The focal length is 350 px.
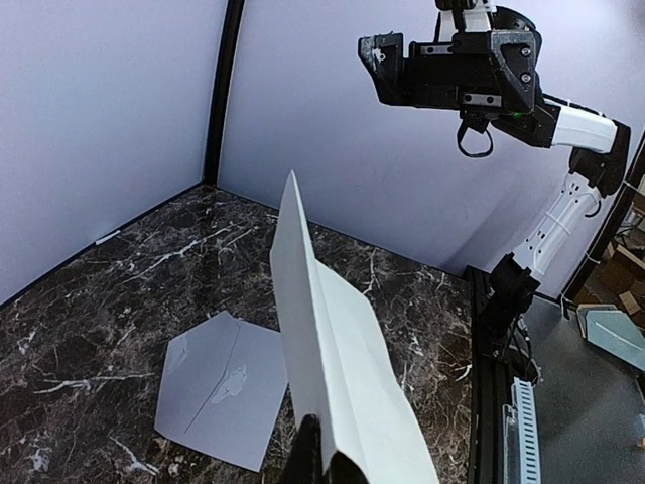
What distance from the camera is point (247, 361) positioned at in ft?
1.46

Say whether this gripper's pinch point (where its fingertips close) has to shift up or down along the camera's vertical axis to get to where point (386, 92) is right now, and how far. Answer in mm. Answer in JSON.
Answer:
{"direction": "up", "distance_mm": 180}

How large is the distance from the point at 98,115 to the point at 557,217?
2.662 feet

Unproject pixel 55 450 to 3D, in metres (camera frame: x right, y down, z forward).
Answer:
(-0.287, 0.229, 0.260)

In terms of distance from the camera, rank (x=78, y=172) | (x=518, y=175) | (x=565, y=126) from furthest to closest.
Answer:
(x=518, y=175), (x=78, y=172), (x=565, y=126)

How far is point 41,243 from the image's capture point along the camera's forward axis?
464mm

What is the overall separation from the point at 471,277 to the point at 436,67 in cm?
61.0

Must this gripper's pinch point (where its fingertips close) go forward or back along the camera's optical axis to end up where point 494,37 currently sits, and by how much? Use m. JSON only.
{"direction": "forward", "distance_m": 0.075}

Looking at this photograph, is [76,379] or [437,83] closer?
[437,83]

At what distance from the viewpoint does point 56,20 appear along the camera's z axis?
33.4 centimetres

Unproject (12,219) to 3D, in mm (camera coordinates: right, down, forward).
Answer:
(-467, -38, 393)

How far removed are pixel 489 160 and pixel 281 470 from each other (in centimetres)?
69.4

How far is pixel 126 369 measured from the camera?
38.3 cm

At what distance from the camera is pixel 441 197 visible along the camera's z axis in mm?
751

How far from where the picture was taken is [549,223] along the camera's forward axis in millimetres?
496

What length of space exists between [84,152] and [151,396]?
0.42 m

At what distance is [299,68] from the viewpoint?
0.73 metres

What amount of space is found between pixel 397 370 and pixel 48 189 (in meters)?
0.63

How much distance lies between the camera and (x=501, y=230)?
730 mm

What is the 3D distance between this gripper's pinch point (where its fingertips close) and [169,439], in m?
0.33

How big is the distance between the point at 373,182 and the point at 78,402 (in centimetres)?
72.1

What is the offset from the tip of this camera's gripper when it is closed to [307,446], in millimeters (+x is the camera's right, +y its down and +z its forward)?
(-4, -13, -31)

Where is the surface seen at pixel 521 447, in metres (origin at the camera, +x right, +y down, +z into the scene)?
(0.304, 0.298, 0.383)

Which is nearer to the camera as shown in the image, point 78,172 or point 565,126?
point 565,126

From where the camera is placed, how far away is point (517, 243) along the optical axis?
0.73 metres

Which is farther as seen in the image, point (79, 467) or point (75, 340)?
point (75, 340)

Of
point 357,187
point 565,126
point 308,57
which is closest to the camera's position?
point 565,126
